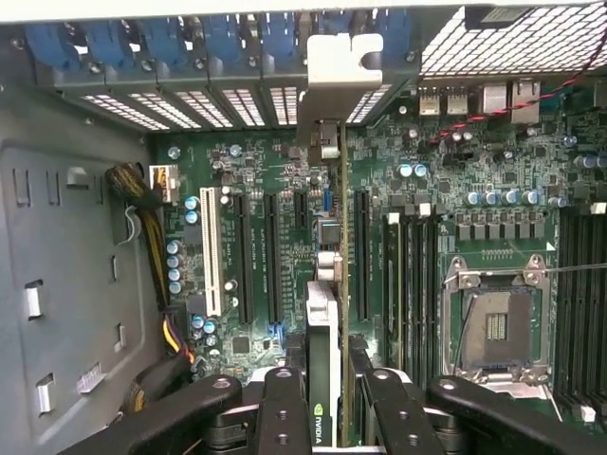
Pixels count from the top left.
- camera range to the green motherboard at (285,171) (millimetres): 257
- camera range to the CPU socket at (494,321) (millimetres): 266
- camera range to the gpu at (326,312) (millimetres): 140
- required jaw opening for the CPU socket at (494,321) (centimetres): 7.8
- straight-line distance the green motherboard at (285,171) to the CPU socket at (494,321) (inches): 7.2
